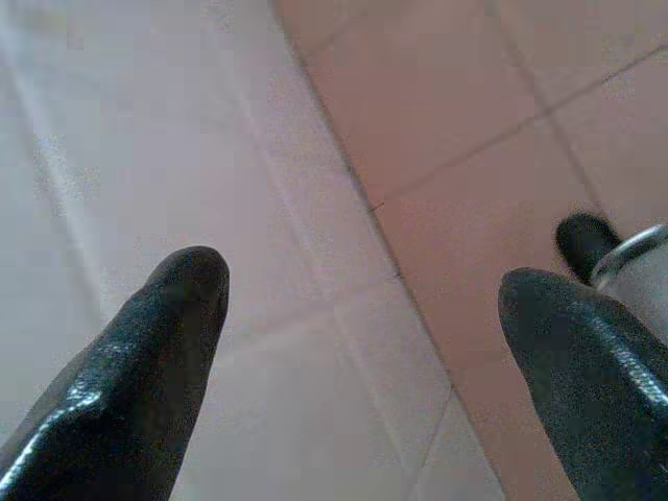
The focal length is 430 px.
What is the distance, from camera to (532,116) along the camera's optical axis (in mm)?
589

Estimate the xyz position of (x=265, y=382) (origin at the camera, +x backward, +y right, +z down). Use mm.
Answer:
(-294, -51, 92)

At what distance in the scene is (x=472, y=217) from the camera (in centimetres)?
63.0

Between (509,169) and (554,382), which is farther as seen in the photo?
(509,169)

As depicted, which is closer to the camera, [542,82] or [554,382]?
[554,382]

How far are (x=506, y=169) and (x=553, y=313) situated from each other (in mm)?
580

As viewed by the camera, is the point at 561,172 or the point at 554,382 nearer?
the point at 554,382

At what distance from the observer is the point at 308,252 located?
16.90 inches

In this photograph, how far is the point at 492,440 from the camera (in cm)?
63.0

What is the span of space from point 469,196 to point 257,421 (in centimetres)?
47.5

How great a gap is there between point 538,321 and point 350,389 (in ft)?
1.068

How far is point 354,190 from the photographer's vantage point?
26.61 inches

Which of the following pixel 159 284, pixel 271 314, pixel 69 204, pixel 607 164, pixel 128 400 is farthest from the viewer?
pixel 607 164

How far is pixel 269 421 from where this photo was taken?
281mm

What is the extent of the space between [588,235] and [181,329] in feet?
1.995

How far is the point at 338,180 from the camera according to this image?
639mm

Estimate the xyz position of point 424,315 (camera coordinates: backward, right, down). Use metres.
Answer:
(-0.664, 0.133, 0.103)

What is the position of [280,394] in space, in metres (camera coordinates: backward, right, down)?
(-0.302, -0.042, 0.103)

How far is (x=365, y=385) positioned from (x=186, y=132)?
11.19 inches

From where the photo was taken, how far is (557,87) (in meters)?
0.574

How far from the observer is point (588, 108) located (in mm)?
560

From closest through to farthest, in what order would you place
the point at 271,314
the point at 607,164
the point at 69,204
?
the point at 69,204 → the point at 271,314 → the point at 607,164

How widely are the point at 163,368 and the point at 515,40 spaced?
0.674 m
